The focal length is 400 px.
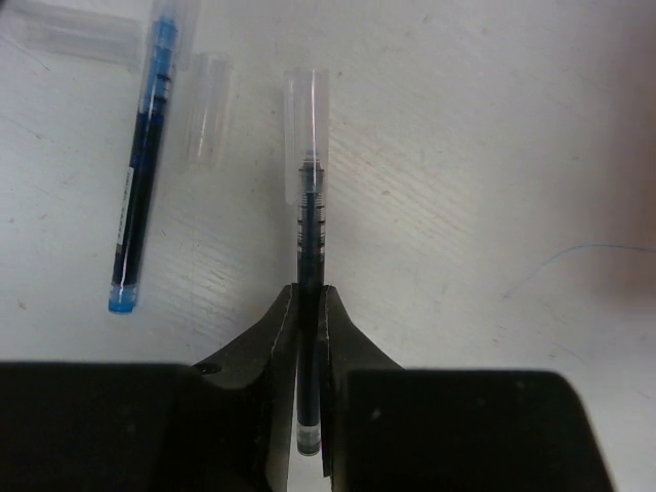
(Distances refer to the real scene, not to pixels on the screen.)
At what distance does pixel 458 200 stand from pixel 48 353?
0.18m

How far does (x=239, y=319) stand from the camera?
169 millimetres

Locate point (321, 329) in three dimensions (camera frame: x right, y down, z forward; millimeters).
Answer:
(-2, 20, 104)

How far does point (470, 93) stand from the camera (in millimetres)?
163

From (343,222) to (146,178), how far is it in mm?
79

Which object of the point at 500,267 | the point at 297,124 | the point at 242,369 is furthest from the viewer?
the point at 500,267

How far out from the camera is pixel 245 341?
3.66 inches

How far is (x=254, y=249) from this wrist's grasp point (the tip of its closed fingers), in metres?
0.03

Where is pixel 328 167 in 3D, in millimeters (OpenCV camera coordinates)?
(0, -34, 162)

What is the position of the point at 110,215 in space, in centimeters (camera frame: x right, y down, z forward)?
(-8.5, -1.4, 15.6)

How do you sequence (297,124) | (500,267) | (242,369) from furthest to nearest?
1. (500,267)
2. (297,124)
3. (242,369)

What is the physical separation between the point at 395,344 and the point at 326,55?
124 millimetres

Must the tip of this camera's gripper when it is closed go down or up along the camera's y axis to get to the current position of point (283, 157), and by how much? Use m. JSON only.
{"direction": "up", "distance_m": 0.054}

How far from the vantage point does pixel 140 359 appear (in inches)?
6.59

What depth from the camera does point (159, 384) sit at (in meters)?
0.04

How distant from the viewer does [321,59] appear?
0.507ft

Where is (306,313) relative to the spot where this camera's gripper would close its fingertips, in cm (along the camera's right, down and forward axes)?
(-0.1, 0.5, -0.6)

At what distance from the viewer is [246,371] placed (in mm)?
73

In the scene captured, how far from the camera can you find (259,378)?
0.230ft

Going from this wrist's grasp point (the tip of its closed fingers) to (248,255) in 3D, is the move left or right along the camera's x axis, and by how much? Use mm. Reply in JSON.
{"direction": "left", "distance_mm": 26}

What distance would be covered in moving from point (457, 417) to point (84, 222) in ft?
0.54

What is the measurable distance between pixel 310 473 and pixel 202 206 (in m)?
0.13

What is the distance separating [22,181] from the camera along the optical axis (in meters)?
0.15

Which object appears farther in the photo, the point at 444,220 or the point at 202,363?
the point at 444,220

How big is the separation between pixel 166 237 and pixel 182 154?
3.3 centimetres

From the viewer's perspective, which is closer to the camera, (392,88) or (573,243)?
(392,88)

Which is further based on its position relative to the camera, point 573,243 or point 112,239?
point 573,243
